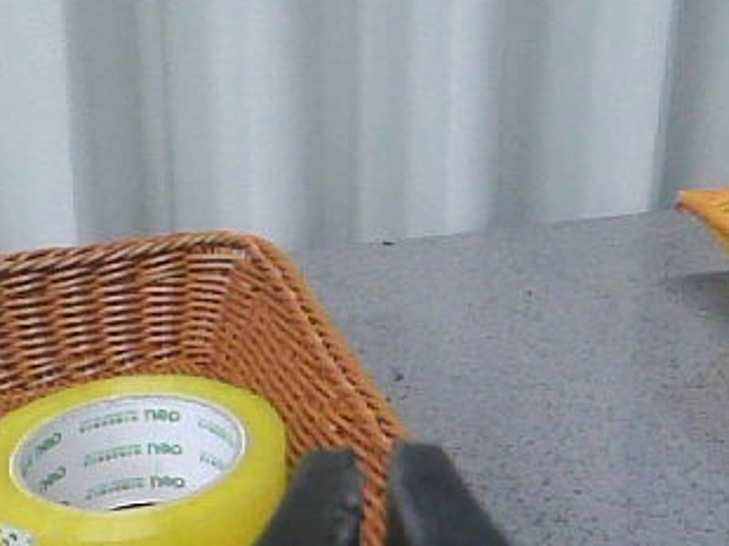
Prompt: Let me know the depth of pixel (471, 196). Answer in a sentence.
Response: The scene depth at pixel (471, 196) is 78.3 cm.

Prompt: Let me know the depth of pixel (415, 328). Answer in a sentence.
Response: The scene depth at pixel (415, 328) is 64.1 cm.

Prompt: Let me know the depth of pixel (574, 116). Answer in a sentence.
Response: The scene depth at pixel (574, 116) is 81.0 cm.

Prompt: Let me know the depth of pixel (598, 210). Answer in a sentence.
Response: The scene depth at pixel (598, 210) is 83.1 cm.

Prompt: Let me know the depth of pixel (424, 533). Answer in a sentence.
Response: The scene depth at pixel (424, 533) is 9.1 cm.

